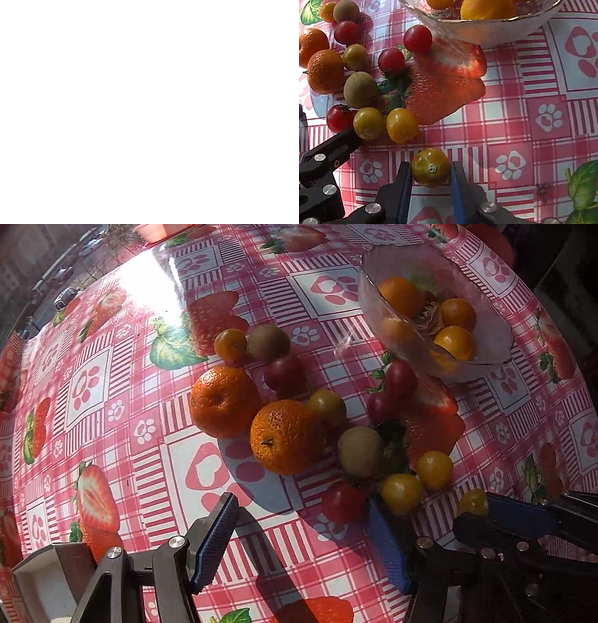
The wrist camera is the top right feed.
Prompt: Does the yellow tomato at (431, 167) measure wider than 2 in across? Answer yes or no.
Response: No.

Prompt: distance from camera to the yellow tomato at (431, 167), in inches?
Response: About 4.4 in.

